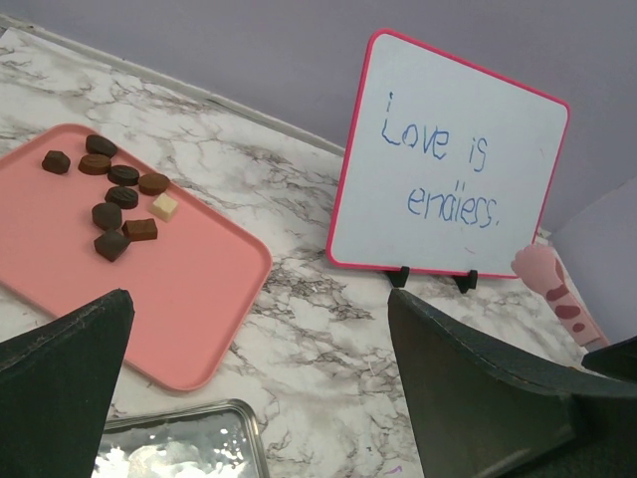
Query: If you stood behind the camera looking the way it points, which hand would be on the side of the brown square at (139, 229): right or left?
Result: left
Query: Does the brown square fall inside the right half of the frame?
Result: no
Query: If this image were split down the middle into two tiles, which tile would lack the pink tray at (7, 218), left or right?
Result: right
